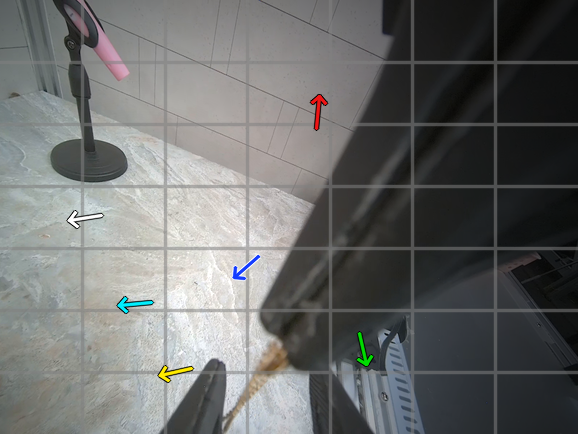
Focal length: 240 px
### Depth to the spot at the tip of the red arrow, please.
53.2 cm

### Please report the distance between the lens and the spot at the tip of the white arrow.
31.5 cm

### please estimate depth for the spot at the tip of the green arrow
33.3 cm

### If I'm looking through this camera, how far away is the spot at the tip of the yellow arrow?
24.0 cm

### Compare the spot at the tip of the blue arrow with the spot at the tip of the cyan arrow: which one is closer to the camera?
the spot at the tip of the cyan arrow

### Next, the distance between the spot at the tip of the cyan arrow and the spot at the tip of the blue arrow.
15.2 cm

